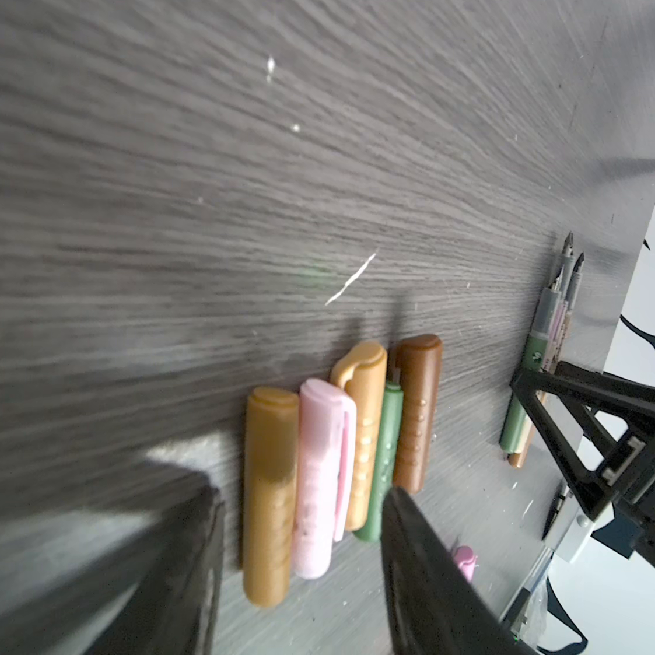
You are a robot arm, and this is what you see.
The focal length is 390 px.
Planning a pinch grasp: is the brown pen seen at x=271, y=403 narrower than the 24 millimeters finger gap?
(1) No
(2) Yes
2
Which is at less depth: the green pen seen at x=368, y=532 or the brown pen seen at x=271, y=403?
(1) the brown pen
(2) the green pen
1
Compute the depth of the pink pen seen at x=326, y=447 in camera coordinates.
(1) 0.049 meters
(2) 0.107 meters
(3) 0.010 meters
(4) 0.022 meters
2
